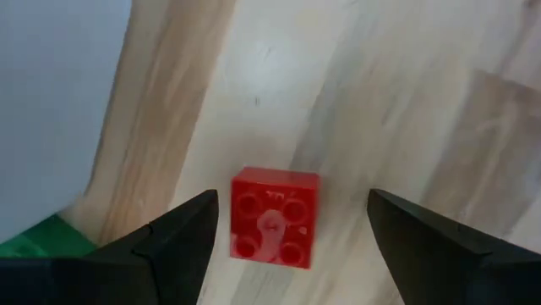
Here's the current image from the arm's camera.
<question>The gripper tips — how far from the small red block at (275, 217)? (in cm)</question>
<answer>Distance is 1.6 cm.</answer>
